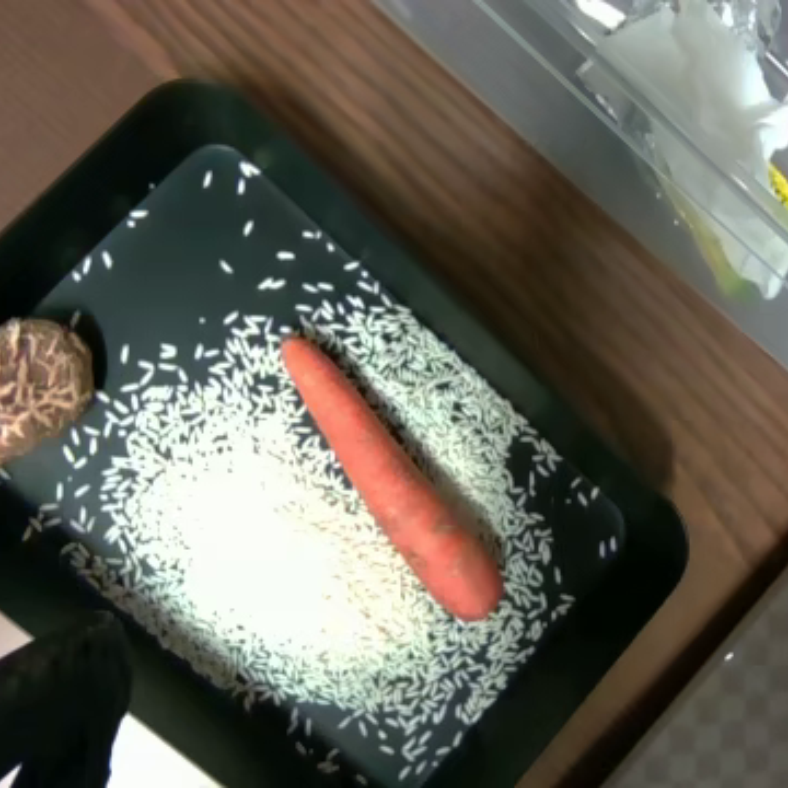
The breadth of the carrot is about 23 mm.
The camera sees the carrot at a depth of 278 mm.
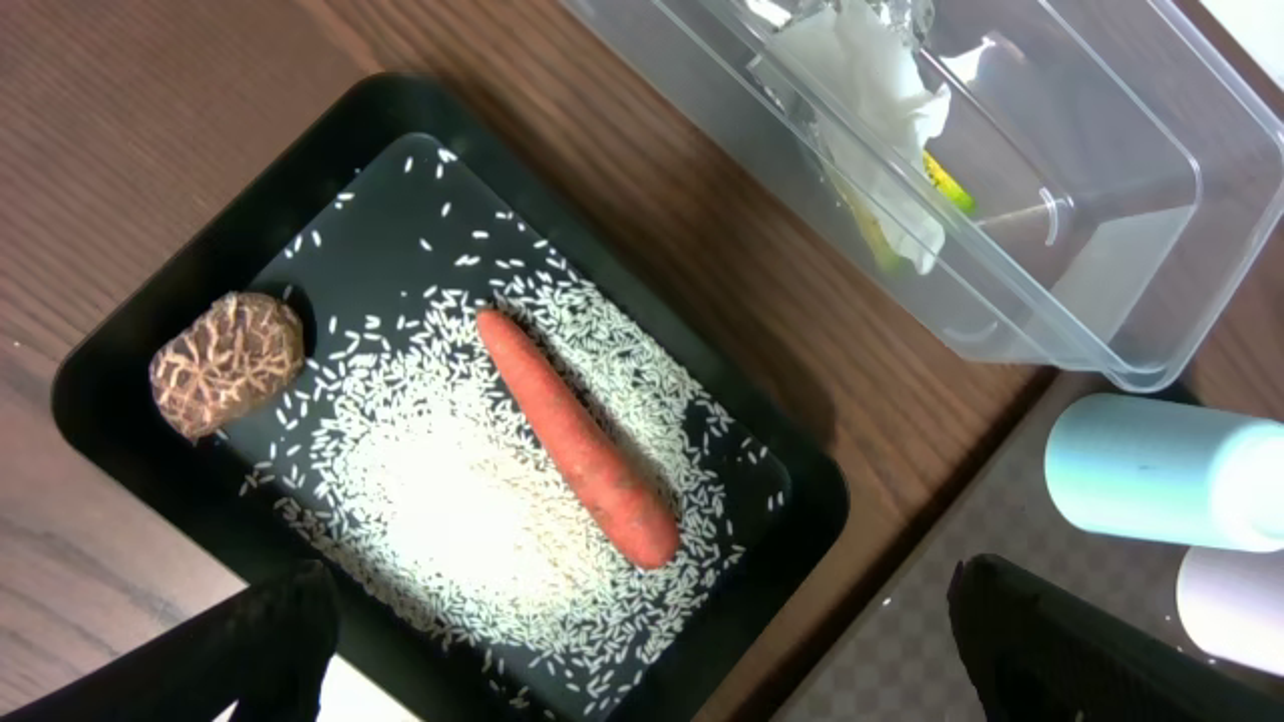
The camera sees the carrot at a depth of 277 mm.
